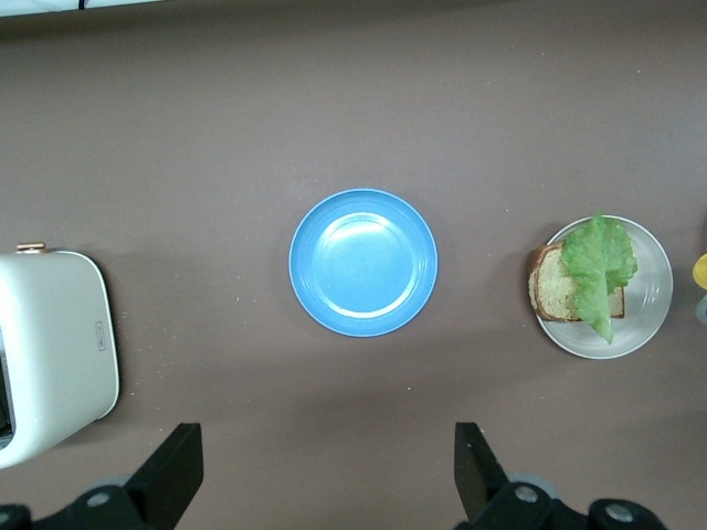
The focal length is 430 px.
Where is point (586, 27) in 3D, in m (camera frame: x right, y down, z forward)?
(0.321, -0.341, 0.595)

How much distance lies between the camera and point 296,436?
604mm

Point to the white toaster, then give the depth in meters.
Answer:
(50,341), 0.457 meters

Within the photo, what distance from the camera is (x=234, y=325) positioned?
597 millimetres

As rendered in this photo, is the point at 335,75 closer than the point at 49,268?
No

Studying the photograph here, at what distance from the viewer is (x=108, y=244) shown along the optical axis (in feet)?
1.930

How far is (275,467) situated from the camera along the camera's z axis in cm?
60.5

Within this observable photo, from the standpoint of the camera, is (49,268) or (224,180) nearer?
(49,268)

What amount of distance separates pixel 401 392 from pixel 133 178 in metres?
0.478

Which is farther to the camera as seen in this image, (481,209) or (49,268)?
(481,209)

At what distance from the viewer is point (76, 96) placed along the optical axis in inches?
22.84

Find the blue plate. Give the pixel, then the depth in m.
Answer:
(365, 263), 0.591 m

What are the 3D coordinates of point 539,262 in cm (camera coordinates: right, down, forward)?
(23.9, -1.0, 55.8)

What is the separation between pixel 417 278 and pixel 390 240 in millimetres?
64

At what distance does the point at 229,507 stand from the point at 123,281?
354mm

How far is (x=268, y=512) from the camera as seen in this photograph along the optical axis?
0.607 m

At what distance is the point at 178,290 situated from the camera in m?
0.593

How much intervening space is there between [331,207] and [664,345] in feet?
1.700

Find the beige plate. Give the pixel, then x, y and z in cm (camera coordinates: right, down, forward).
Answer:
(652,321), at (41.1, 7.3, 59.0)

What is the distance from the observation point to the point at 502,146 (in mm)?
598
